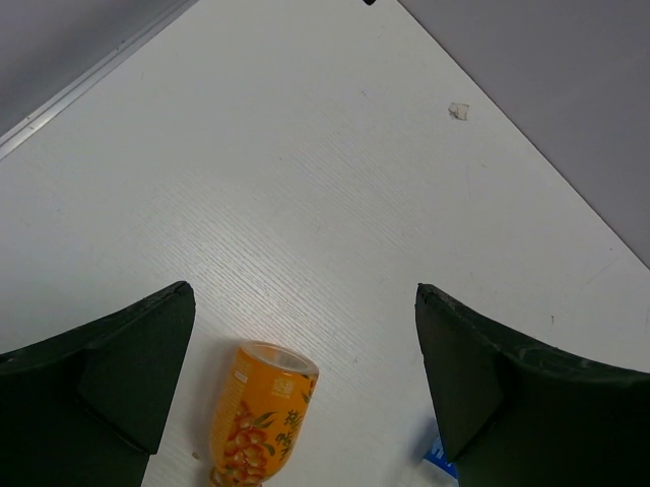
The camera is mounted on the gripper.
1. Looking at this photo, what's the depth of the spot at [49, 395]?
Approx. 2.8 inches.
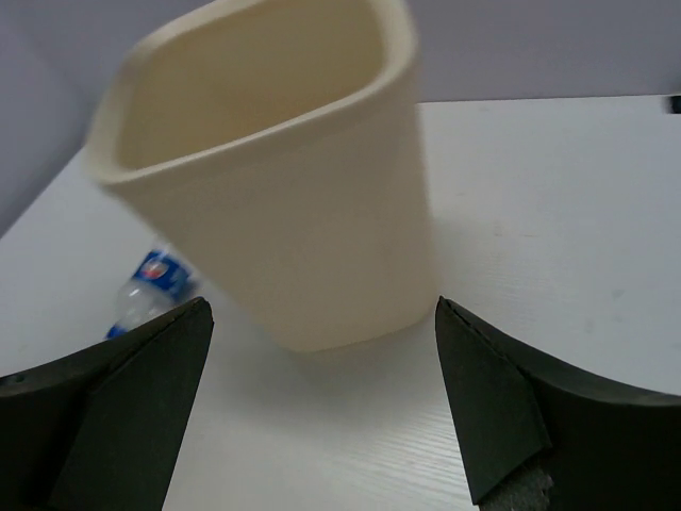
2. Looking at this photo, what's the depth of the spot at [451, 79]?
Approx. 22.2 inches.
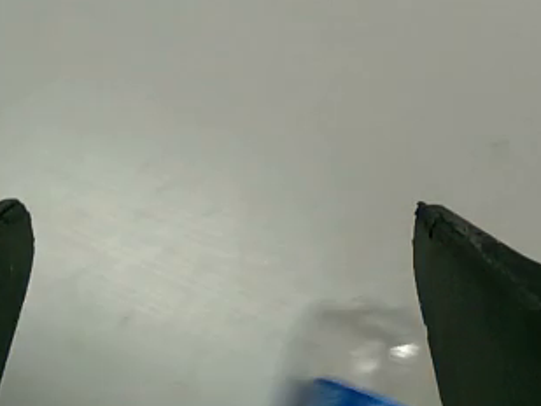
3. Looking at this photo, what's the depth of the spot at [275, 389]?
Approx. 14.6 inches.
